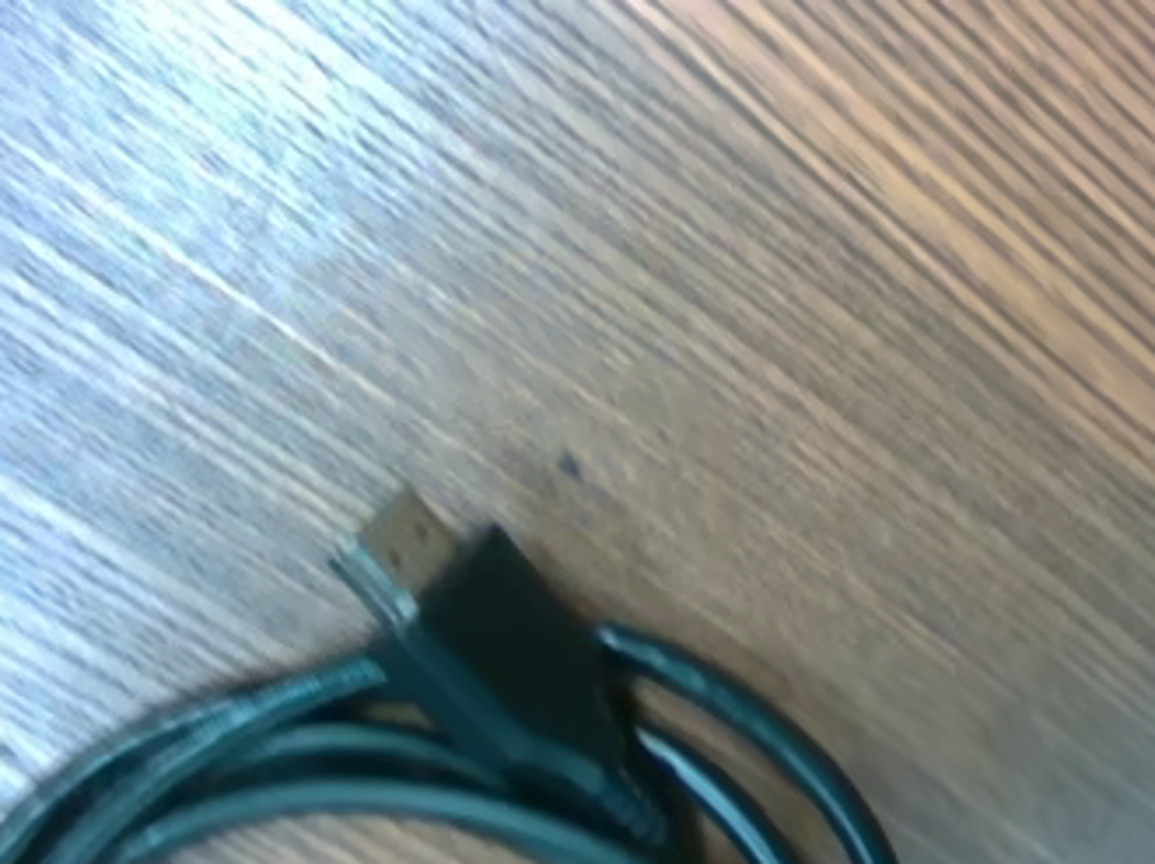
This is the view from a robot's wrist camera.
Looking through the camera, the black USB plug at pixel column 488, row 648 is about 0.140 m away.
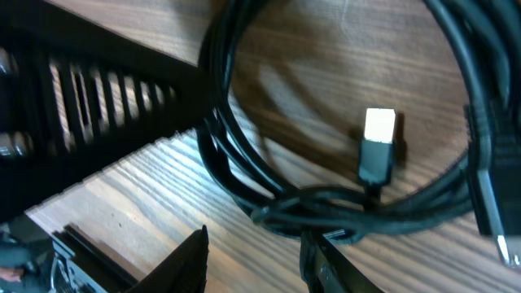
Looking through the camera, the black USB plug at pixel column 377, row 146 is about 0.111 m away.
